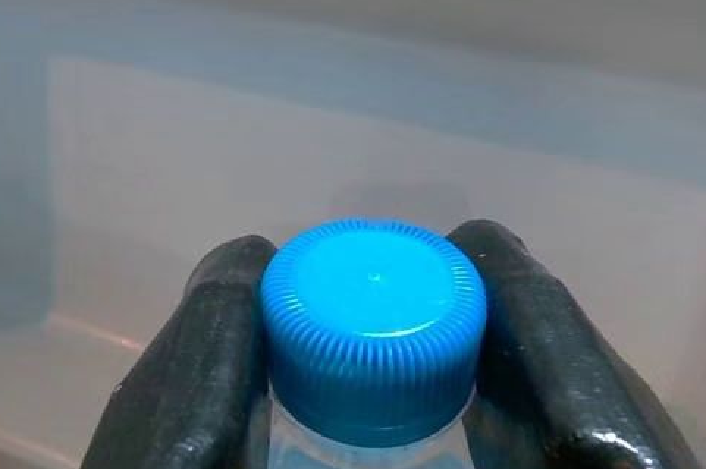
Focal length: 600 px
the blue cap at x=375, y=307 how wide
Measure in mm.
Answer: 26 mm
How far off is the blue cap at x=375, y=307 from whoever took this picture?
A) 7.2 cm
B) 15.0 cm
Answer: A
